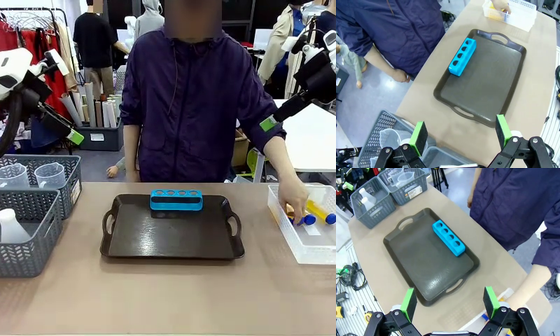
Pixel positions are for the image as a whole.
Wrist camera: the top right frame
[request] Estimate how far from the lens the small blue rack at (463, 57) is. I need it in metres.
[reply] Somewhere near 0.497 metres.
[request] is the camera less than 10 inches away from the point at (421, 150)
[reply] yes
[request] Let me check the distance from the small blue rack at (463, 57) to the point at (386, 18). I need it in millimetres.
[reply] It's about 372 millimetres.
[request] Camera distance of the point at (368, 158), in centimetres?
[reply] About 41.3 centimetres.
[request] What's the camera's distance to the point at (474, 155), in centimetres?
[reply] I'd estimate 41.7 centimetres.
